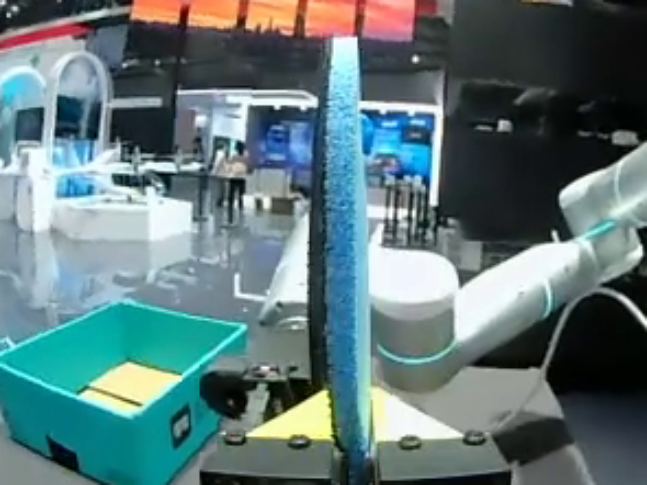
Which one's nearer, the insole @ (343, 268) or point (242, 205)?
the insole @ (343, 268)
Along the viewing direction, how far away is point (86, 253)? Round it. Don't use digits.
fourteen feet
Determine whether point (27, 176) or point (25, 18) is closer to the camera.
point (27, 176)
